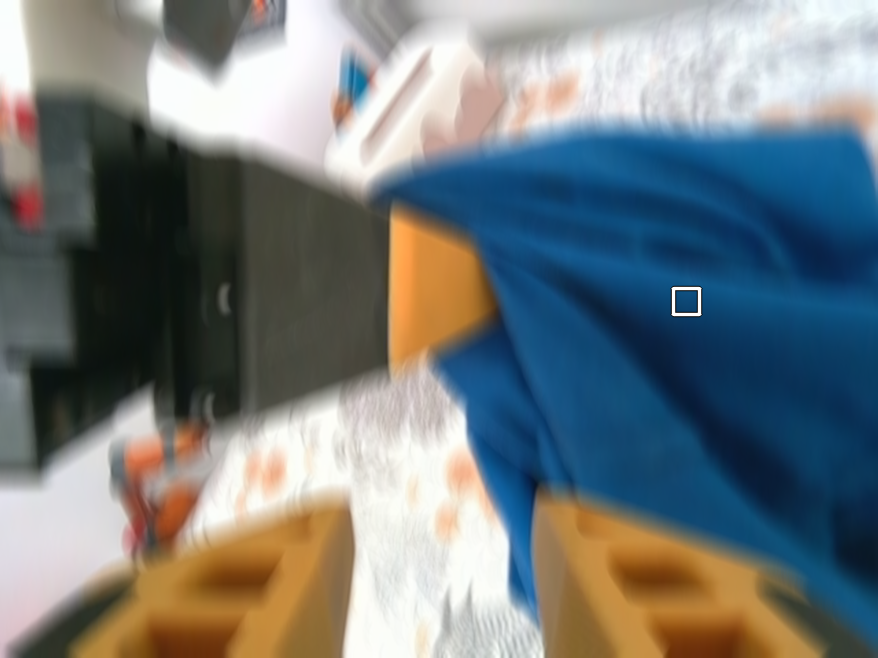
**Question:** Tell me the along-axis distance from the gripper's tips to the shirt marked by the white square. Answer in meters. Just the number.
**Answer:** 0.057

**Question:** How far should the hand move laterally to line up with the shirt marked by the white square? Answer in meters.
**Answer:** 0.062 to the right

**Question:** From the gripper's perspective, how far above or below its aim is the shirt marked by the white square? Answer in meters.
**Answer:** 0.017 up

